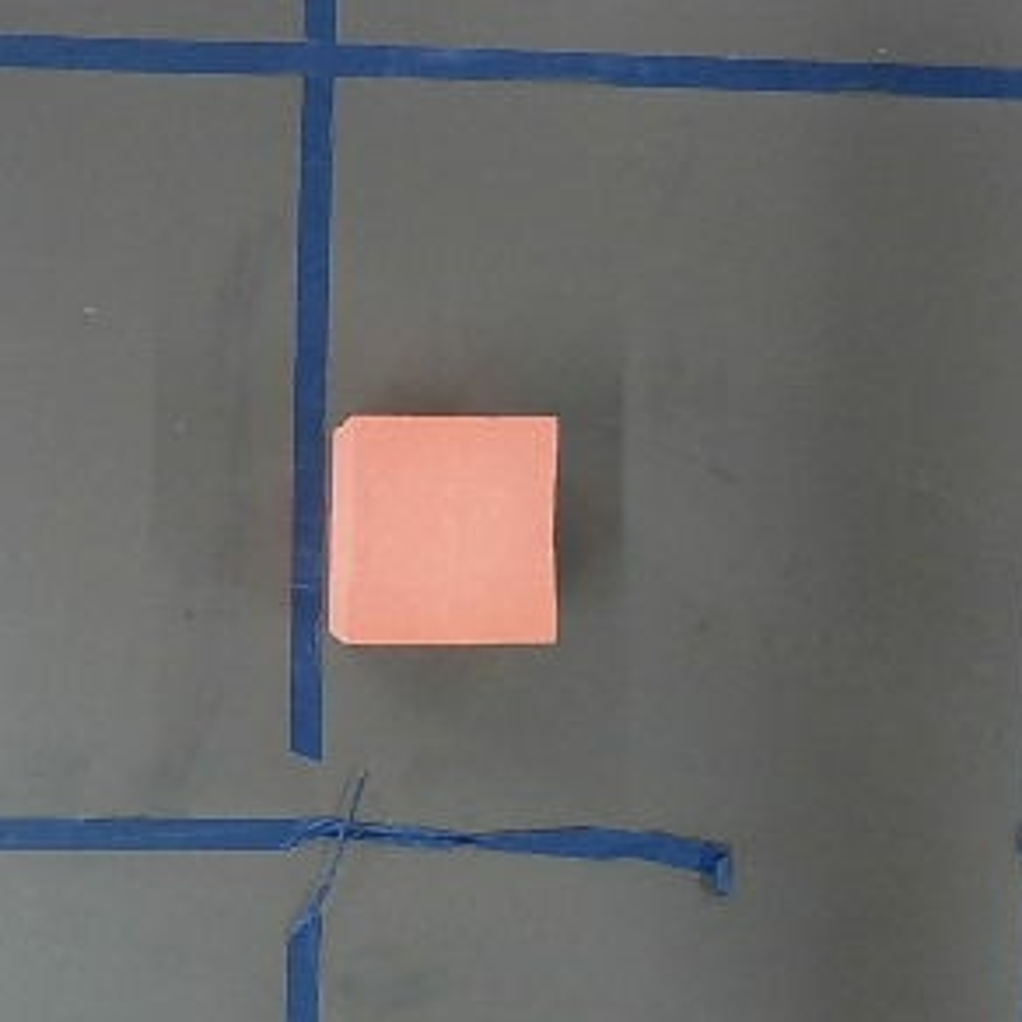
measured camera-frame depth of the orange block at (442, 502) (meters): 0.45
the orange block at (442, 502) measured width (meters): 0.06
